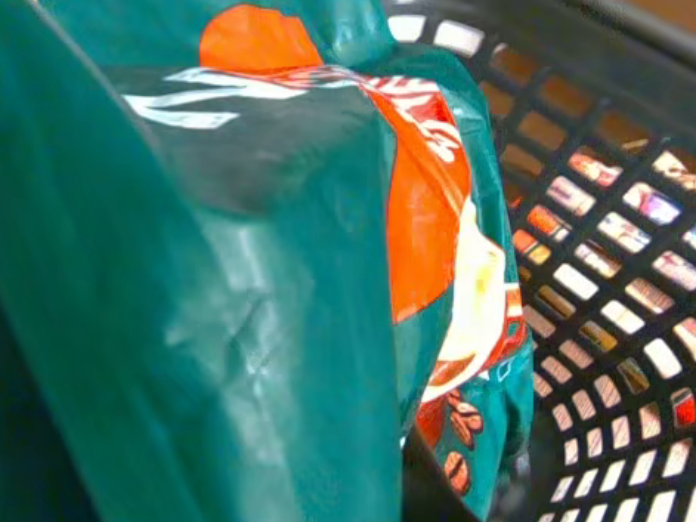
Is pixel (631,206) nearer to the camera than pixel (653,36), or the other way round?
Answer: pixel (653,36)
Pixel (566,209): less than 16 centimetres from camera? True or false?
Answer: false
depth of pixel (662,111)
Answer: 23.1 centimetres
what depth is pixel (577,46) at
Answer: 24.2 centimetres
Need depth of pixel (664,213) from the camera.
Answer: 25.1 centimetres
